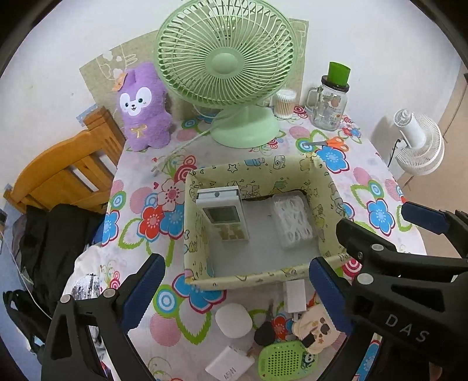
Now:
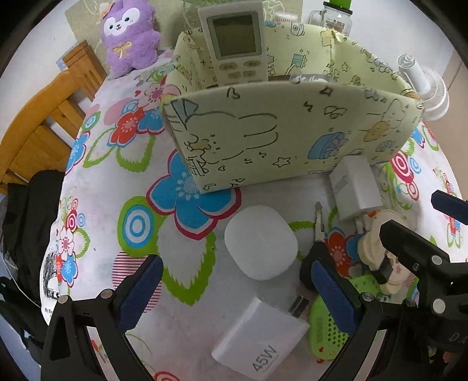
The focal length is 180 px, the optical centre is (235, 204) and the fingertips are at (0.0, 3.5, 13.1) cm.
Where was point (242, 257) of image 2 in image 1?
[223, 327]
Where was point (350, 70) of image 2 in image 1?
[318, 198]
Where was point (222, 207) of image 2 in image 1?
[215, 298]
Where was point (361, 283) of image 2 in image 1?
[291, 345]
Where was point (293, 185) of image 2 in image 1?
[259, 288]
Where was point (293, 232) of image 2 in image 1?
[251, 318]
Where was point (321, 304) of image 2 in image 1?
[264, 352]
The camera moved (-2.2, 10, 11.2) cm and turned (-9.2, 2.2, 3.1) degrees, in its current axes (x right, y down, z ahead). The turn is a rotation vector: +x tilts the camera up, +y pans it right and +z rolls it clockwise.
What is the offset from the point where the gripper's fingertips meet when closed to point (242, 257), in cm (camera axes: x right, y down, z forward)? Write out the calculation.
Same point in image 1: (223, 327)
Lens distortion: too large to triangulate
Depth ~ 12.2 cm
Right of the camera = (x - centre x) * depth / focal length = (242 - 235) * 12.2 / 180 = 0.5 cm
Down from the camera = (y - centre y) * depth / focal length = (257 - 204) * 12.2 / 180 = 3.6 cm
From the fingertips = (right, down, depth) - fingertips = (0.5, 3.6, 12.2) - (0.0, 3.5, 13.1) = (0.5, 0.1, -0.9) cm
If I closed now, would that point be between the fingertips? yes
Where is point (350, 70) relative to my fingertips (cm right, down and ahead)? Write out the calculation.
Same point in image 1: (318, 198)
Lens distortion: too large to triangulate
Depth ~ 13.3 cm
Right of the camera ~ 13.4 cm
Down from the camera ~ -15.6 cm
From the fingertips = (right, down, depth) - fingertips = (13.4, -15.6, 13.3) - (0.0, 3.5, 13.1) = (13.4, -19.1, 0.2) cm
If I closed now, would that point be between the fingertips? no
